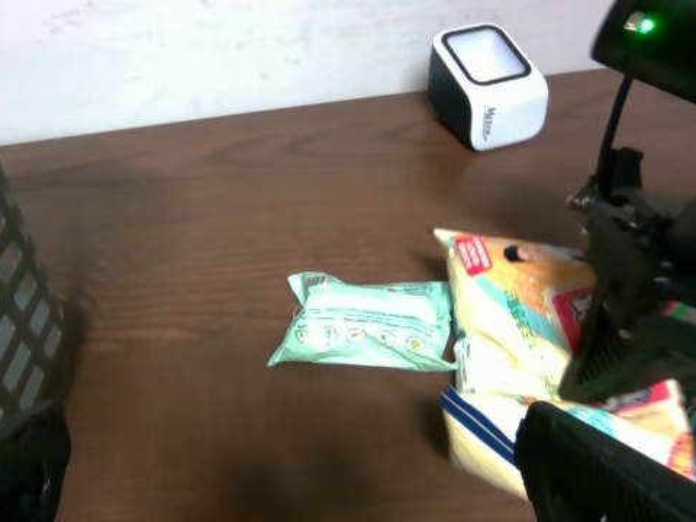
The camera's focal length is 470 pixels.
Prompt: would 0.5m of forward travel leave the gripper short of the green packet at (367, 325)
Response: no

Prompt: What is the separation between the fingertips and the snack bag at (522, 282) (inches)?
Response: 9.6in

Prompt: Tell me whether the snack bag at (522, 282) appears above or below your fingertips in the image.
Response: above

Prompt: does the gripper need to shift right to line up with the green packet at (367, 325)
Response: yes

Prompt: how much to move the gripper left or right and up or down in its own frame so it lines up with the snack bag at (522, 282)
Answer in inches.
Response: right 5.7in / down 2.6in

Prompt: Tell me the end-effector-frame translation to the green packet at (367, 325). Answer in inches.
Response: right 2.1in / down 4.1in / forward 7.7in

